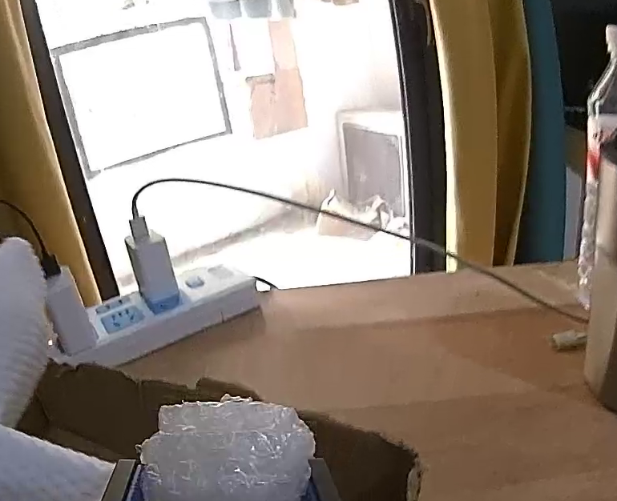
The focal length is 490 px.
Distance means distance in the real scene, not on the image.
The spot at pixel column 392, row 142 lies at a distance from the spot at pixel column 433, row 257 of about 689 millimeters.
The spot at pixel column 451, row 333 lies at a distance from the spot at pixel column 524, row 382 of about 76 millimeters.
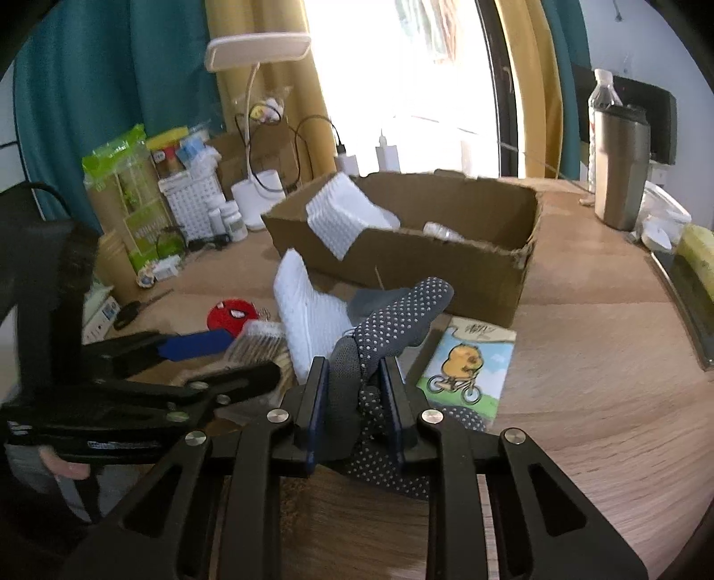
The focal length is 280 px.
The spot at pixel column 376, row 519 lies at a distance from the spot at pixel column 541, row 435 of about 100 millimeters.
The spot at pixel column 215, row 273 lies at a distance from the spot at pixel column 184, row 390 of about 279 millimeters.
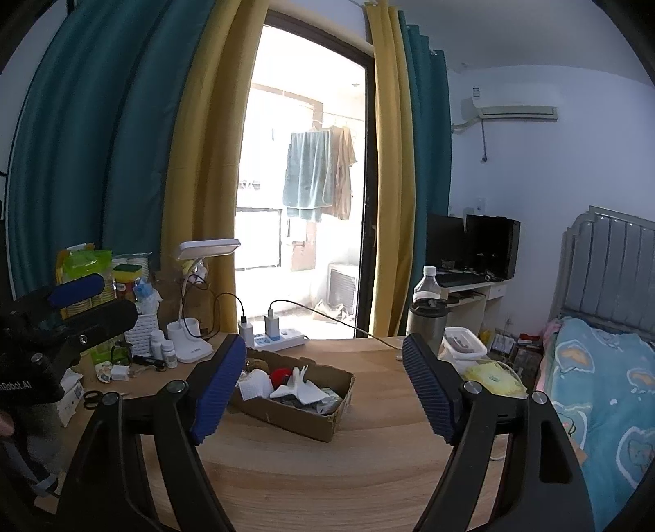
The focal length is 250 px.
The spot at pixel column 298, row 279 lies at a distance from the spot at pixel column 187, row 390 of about 2235 millimeters.
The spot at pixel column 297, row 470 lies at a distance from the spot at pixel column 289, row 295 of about 2135 millimeters.
